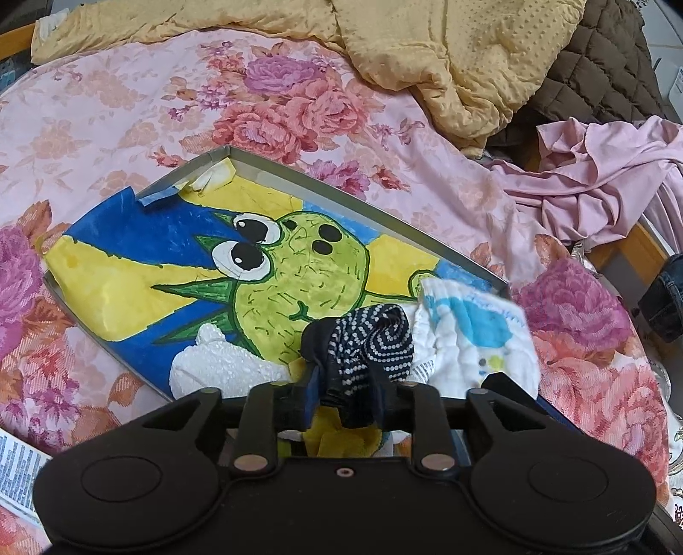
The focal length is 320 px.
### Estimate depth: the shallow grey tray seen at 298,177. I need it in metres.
Around 0.320 metres.

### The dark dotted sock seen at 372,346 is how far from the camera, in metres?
Around 0.152 metres.

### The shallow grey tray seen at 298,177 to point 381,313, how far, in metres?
About 0.217 metres, straight-line.

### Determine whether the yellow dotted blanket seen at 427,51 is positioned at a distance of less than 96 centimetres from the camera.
yes

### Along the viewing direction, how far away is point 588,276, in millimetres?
Somewhere near 269 millimetres.

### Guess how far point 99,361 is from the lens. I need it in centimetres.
It's roughly 16.5 centimetres from the lens.

